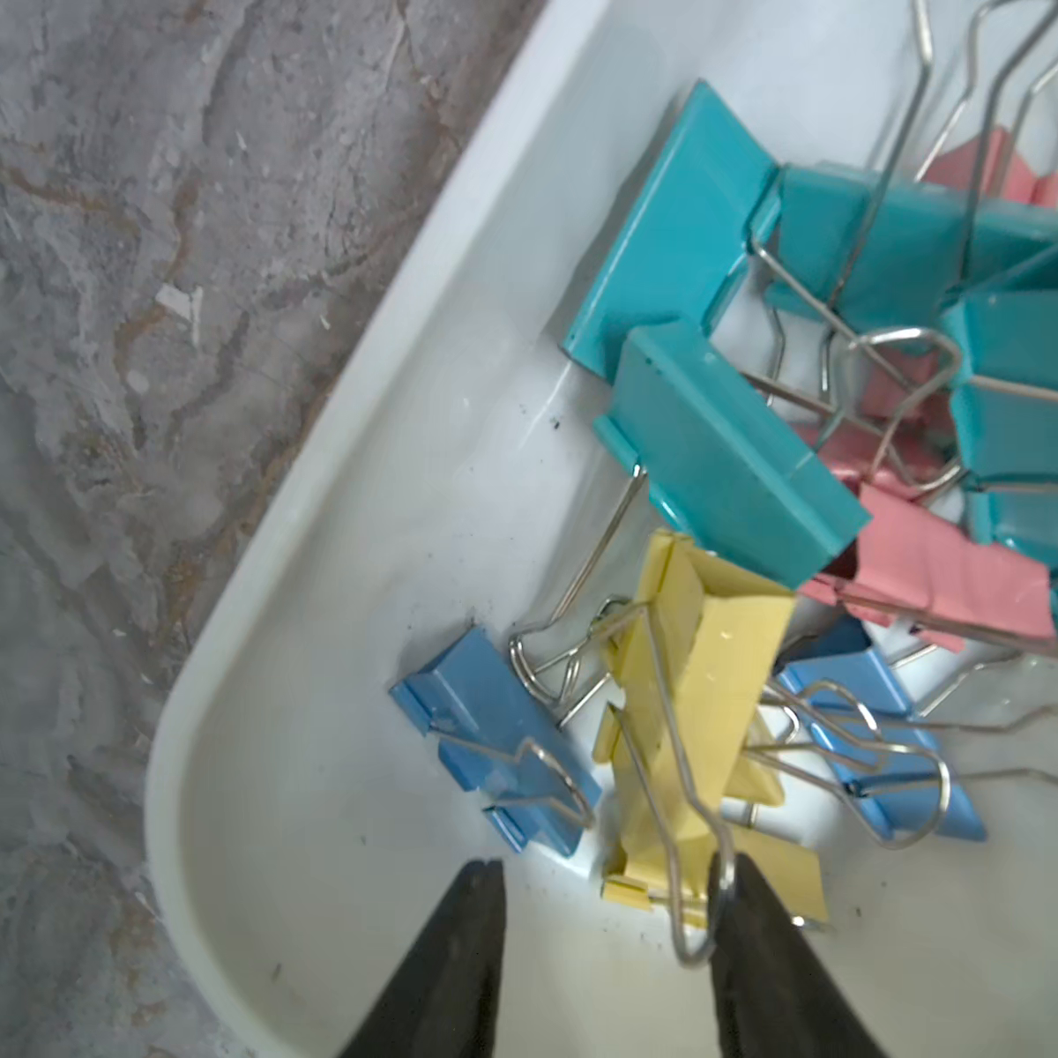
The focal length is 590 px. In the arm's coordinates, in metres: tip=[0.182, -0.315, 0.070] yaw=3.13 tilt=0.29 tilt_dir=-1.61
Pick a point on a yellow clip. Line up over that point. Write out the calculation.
Yellow clip: pixel (699, 695)
Going straight down, the gripper lands at: (604, 746)
Error right in the picture ≈ 0.017 m
Error up in the picture ≈ 0.022 m
Picture right, in the arm's axes = (cos(yaw), sin(yaw)) = (cos(3.13), sin(3.13)) = (-1.000, 0.012)
Picture up, in the arm's axes = (-sin(yaw), cos(yaw)) = (-0.012, -1.000)
Move = error right × picture right + error up × picture up = 0.017 × (-1.000, 0.012) + 0.022 × (-0.012, -1.000) = (-0.017, -0.022) m
New position = tip + move = (0.182, -0.315) + (-0.017, -0.022) = (0.165, -0.337) m
Distance to move = √((-0.017)² + (-0.022)²) = 0.028 m
Lined up to begin with (within 0.02 m)? 0.028 ≥ 0.02, so no
